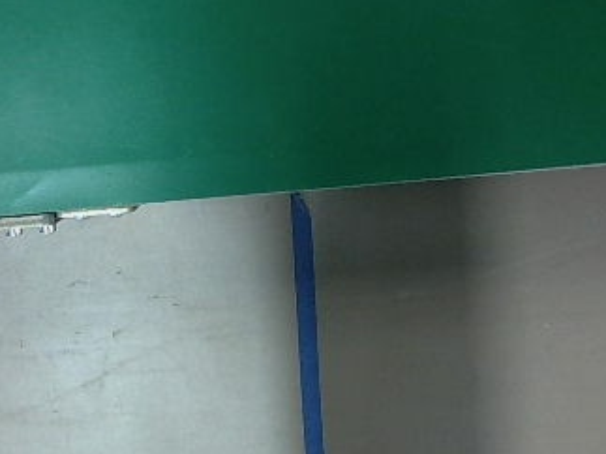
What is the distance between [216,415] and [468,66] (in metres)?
0.222

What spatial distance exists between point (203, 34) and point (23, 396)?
21.9 cm

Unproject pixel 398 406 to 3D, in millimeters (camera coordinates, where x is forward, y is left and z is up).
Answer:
(463, -50, -95)

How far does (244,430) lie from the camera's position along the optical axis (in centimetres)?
46.1

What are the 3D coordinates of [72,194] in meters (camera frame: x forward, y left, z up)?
(0.368, 0.099, 0.014)

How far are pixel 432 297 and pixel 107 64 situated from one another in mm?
204

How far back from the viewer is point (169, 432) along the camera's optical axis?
0.459 meters

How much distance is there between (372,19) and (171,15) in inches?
3.29

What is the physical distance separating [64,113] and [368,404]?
219 millimetres

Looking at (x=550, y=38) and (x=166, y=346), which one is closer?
(x=550, y=38)

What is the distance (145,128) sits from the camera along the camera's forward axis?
367mm

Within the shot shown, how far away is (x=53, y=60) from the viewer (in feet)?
1.185

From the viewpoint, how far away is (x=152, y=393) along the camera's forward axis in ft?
1.494

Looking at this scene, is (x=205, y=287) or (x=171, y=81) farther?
(x=205, y=287)

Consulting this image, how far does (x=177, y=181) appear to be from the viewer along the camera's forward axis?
369 mm

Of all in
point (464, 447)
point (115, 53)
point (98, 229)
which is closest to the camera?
point (115, 53)

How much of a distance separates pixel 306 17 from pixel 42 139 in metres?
0.123

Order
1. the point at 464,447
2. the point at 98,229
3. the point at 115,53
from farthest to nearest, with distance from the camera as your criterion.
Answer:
the point at 464,447, the point at 98,229, the point at 115,53

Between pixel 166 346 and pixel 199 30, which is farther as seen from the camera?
pixel 166 346

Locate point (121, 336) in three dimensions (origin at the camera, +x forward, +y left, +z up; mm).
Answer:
(450, 95, -57)

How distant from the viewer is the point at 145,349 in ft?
1.481

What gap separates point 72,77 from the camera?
0.363 metres

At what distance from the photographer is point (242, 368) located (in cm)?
45.6
